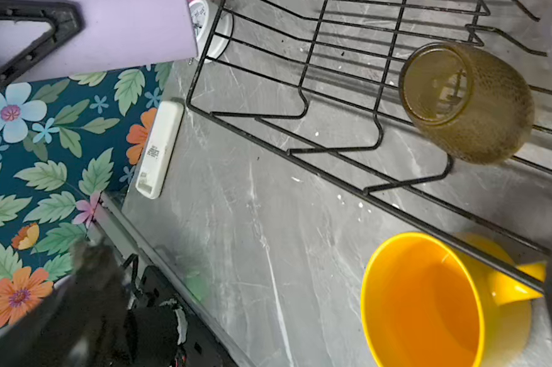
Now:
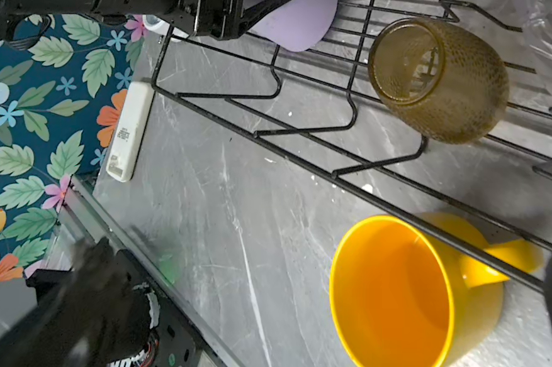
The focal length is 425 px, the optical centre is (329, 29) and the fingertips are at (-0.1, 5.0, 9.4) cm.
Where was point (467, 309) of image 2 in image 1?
[496, 327]
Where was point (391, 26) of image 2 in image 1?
[421, 50]
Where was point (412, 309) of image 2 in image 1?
[440, 329]
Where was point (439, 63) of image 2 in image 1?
[466, 86]
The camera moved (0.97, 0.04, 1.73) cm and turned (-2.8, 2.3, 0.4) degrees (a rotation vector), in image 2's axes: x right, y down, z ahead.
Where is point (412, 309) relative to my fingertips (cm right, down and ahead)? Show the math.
Match in image 1: (440, 329)
Lens distortion: small, but non-square pixels can throw off triangulation
Depth by eye ≈ 30.8 cm
Right of the camera ≈ 6.0 cm
Down from the camera ≈ 19.2 cm
Offset = (right, down, depth) - fingertips = (6.0, 19.2, 30.8) - (-0.1, 5.0, 9.4) = (6.1, 14.2, 21.4) cm
Would the fingertips close on that exact spot? no
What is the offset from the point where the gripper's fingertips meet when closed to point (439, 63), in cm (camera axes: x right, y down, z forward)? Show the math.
Match in image 1: (466, 86)
Lens distortion: small
With the camera's turn undone = (466, 86) rotated by (2.8, -2.3, -0.4) degrees = (447, 64)
Shift in x = 447 - 439 = 8 px, too small to triangulate
Depth by eye ≈ 22.7 cm
Right of the camera = (x - centre x) × depth / focal length = (439 - 329) × 22.7 / 425 = 5.9 cm
Down from the camera = (y - centre y) × depth / focal length = (63 - 29) × 22.7 / 425 = 1.8 cm
Offset = (right, down, depth) - fingertips = (5.9, 1.8, 22.7) - (-0.1, 5.0, 9.4) = (6.0, -3.2, 13.3) cm
Would the fingertips close on that exact spot? no
